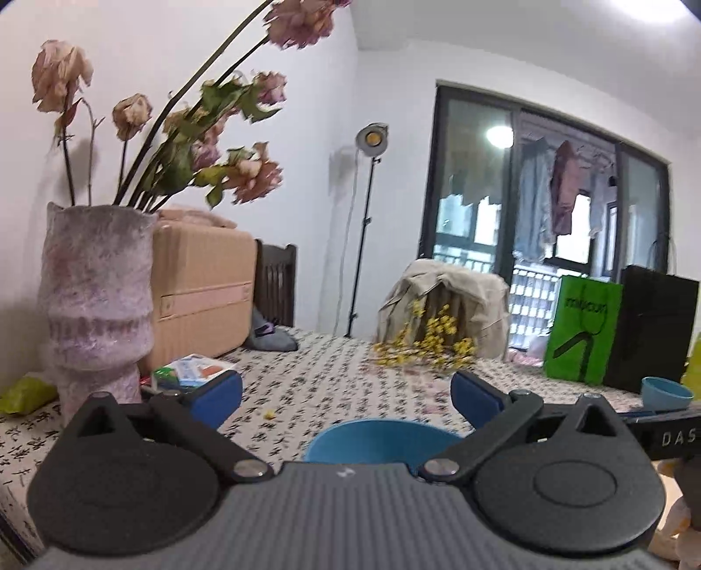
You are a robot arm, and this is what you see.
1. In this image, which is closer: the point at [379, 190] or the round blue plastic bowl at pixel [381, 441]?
round blue plastic bowl at pixel [381, 441]
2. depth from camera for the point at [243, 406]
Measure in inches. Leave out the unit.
17.2
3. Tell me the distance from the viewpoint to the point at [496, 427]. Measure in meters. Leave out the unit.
0.076
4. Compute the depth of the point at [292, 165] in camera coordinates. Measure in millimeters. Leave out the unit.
1301
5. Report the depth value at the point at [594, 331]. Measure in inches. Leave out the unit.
27.2
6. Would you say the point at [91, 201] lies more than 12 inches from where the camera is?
yes
